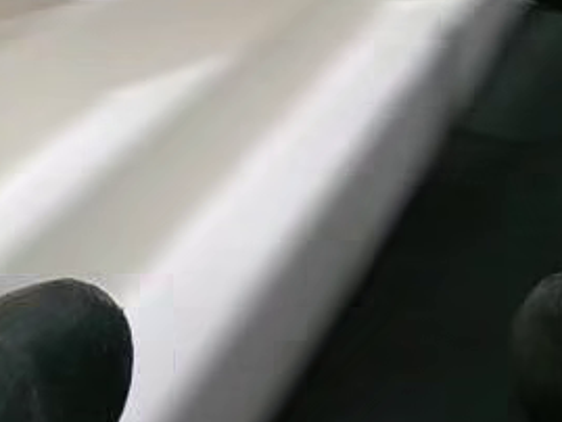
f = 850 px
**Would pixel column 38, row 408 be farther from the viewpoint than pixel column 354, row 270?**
No.

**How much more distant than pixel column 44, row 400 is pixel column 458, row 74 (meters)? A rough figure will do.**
0.19m.

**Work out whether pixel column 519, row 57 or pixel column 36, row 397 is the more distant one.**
Pixel column 519, row 57.

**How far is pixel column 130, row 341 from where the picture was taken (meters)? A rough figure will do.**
0.10m.

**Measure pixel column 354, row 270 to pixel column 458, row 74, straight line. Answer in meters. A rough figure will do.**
0.09m.

